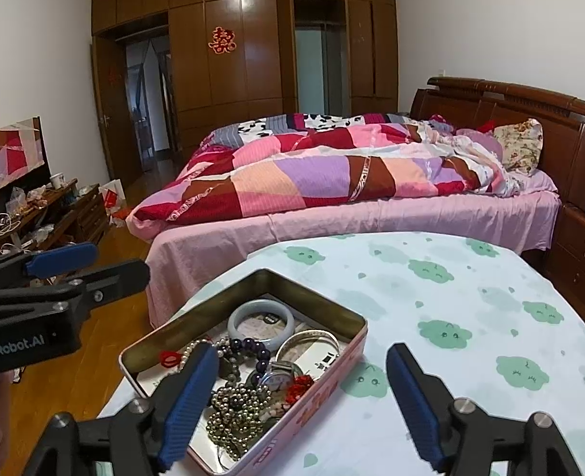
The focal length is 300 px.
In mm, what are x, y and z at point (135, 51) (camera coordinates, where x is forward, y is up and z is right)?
(3191, 2781, -2261)

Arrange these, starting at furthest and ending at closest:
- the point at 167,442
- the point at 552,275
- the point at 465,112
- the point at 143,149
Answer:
the point at 143,149 → the point at 465,112 → the point at 552,275 → the point at 167,442

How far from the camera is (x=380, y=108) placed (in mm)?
3244

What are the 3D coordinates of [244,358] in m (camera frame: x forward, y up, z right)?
(0.277, -0.121, -0.049)

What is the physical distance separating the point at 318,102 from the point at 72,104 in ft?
10.156

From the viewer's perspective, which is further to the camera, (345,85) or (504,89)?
(345,85)

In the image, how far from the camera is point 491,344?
262 mm

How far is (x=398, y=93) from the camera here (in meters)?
3.211

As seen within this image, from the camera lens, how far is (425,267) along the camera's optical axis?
39.6 centimetres

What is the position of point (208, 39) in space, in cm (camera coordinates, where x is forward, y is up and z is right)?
(257.5, 218.8, -90.6)

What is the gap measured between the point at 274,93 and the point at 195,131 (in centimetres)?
97.3

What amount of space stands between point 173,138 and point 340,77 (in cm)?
277.0

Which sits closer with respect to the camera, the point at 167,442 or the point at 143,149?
the point at 167,442

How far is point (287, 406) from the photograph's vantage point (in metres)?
0.203

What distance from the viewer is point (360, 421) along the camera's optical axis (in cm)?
21.2

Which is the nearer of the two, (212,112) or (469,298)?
(469,298)

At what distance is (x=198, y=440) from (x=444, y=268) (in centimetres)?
38.1

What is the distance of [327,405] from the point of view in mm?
231

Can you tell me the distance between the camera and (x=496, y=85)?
1562mm

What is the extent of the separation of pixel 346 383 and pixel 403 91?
12.095 ft

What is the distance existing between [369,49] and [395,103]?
77.8 centimetres

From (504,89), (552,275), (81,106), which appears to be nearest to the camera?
(552,275)

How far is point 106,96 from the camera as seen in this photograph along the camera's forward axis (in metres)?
2.604
